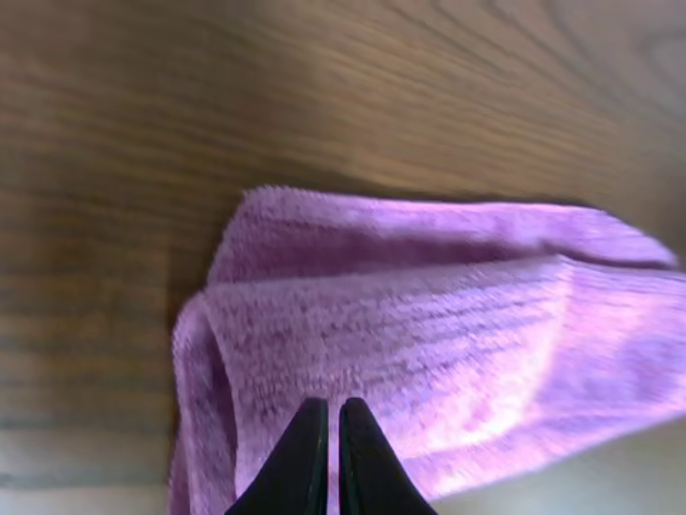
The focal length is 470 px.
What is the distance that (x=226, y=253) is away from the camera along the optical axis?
0.154 meters

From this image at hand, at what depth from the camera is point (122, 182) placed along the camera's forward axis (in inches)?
5.46

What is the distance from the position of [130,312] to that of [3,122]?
0.063 m

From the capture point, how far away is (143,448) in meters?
0.141

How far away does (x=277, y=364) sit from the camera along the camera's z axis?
0.138 metres

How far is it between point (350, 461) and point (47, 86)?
13.1 cm

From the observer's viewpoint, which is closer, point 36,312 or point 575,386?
point 36,312

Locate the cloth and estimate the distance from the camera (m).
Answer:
(442, 344), 0.173 m

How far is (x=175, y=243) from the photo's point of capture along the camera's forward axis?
14.7cm

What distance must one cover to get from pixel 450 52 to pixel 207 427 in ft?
0.613

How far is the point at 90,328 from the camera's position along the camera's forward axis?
133mm

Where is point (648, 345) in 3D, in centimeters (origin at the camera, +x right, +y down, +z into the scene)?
(17.9, 5.2, 27.6)

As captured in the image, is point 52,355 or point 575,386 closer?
point 52,355

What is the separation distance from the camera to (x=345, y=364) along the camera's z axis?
0.490 feet

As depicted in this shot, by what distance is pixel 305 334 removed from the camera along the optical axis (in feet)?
0.474

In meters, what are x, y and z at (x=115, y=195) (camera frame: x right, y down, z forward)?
(-0.069, -0.019, 0.138)

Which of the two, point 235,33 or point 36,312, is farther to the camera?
point 235,33

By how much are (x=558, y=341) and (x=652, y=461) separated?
0.152 metres
